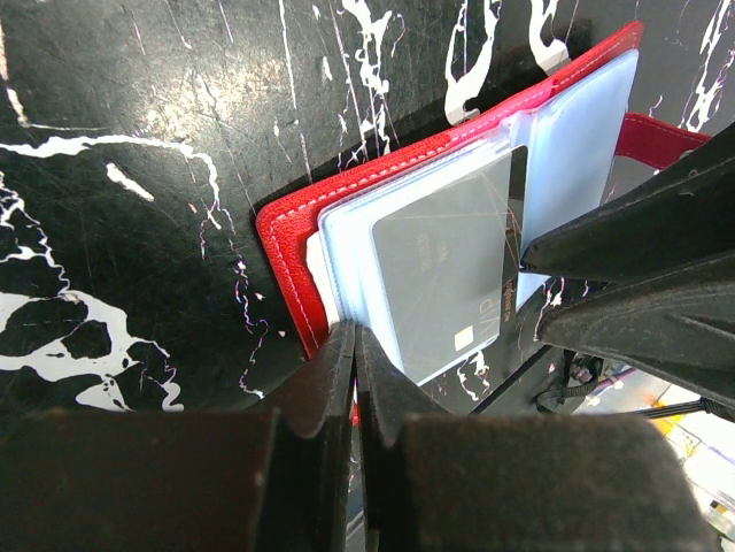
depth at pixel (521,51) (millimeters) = 145
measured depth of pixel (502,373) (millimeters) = 257
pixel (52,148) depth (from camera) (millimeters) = 81
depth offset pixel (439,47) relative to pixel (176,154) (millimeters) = 29
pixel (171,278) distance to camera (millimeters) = 107
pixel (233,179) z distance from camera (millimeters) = 105
